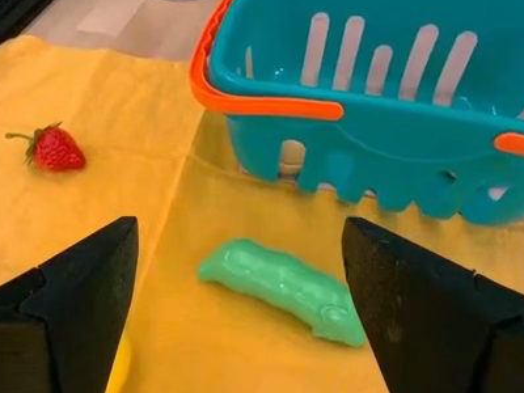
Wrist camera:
Select left or right: where is the small strawberry at (x=53, y=152) relative to the gripper in the picture?
[A] right
[B] left
[B]

Is the gripper to the left or right of the teal basket at (x=429, y=66) in the image?
[A] right
[B] left
[B]

As the camera sees it, how much left or right, up or down, and forward or back does the green pea pod at (x=260, y=271) need to travel to get to the teal basket at (x=429, y=66)?
[A] left by 142 millimeters, down by 129 millimeters and forward by 100 millimeters
[B] left by 142 millimeters, up by 129 millimeters and forward by 100 millimeters
[C] right by 142 millimeters, up by 129 millimeters and forward by 100 millimeters
[D] right by 142 millimeters, down by 129 millimeters and forward by 100 millimeters
[C]

Toward the teal basket at (x=429, y=66), does the small strawberry at (x=53, y=152) need to move up or down in the image?
[A] down
[B] up
[B]

